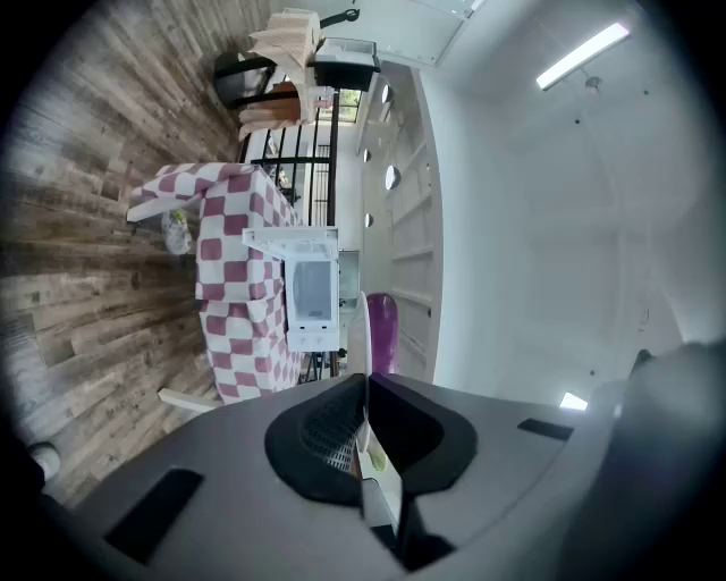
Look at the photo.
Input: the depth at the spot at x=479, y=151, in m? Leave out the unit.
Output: 1.729
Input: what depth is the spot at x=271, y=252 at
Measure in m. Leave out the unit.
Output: 0.540
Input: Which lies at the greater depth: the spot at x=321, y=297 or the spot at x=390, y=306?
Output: spot at x=321, y=297
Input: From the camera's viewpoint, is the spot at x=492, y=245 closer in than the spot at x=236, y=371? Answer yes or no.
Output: no
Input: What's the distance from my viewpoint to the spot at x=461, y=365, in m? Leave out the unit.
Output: 2.015
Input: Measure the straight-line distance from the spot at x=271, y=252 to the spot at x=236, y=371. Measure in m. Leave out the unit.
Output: 0.455
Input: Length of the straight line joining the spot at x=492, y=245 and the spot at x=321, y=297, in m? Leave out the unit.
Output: 2.272
